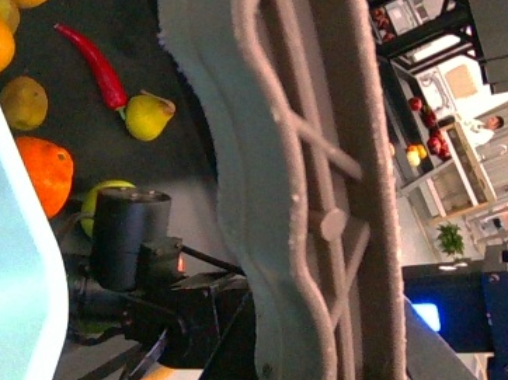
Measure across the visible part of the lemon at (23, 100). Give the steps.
Real size ≈ 6.1 cm
Edge pixels: (15, 79), (34, 127)
Size in pixels = √((34 − 15)² + (127 − 79)²) = 52 px
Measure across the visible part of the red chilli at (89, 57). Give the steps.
Real size ≈ 14.3 cm
Edge pixels: (69, 26), (123, 107)
Size in pixels = √((123 − 69)² + (107 − 26)²) = 97 px
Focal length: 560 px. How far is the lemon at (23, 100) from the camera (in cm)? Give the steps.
Depth = focal length × real size / size in pixels = 560 × 6.1 / 52 = 65.7 cm
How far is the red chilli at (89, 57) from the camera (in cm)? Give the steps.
Depth = focal length × real size / size in pixels = 560 × 14.3 / 97 = 82.6 cm
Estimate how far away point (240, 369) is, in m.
0.069
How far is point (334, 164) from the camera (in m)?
0.065
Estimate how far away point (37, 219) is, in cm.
24.2
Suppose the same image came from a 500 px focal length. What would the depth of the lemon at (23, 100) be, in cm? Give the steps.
Depth = focal length × real size / size in pixels = 500 × 6.1 / 52 = 58.7 cm
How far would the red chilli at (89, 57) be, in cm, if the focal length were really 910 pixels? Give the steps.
Depth = focal length × real size / size in pixels = 910 × 14.3 / 97 = 134.2 cm
